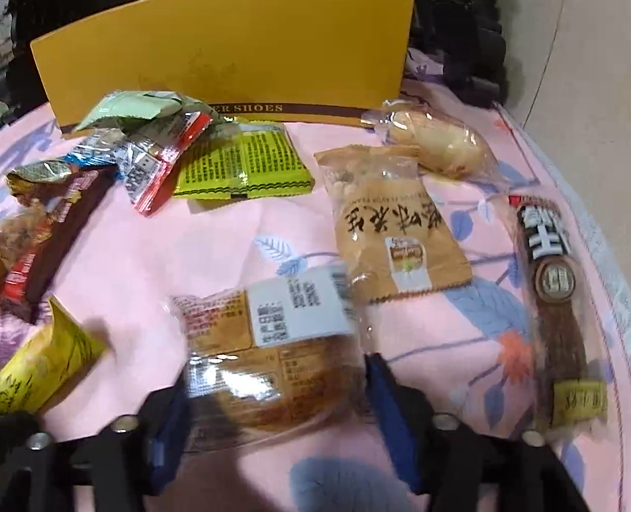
From where the picture was taken, the surface at 145,71 is about 20 cm away.
From where the picture was taken, the surface at 300,312 is about 10 cm away.
From where the picture was taken, the surface at 395,64 is about 20 cm away.
From where the picture was taken, the surface at 461,209 is about 19 cm away.
From where the picture was taken, the surface at 52,363 is about 9 cm away.
From where the picture was taken, the surface at 196,358 is about 10 cm away.
